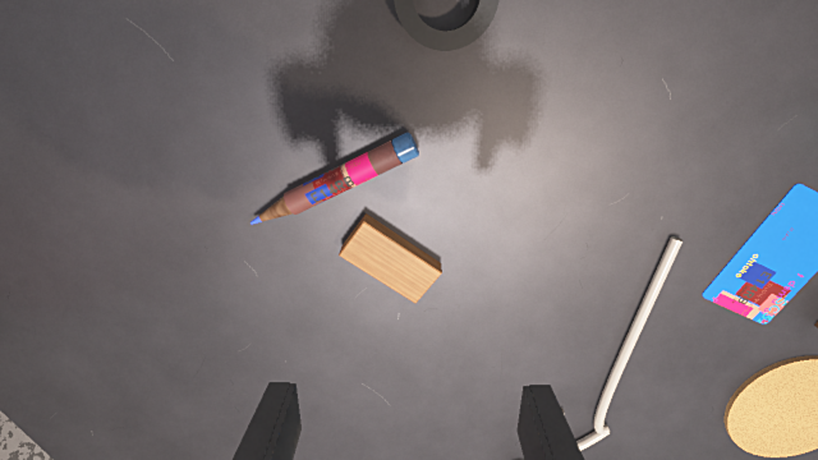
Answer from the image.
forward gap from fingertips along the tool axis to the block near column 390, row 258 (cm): 12.9
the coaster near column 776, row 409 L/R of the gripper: right
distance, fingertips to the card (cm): 26.8
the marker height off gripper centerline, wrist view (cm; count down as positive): -3.9
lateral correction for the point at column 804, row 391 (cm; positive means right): +28.1
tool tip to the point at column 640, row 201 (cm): 19.9
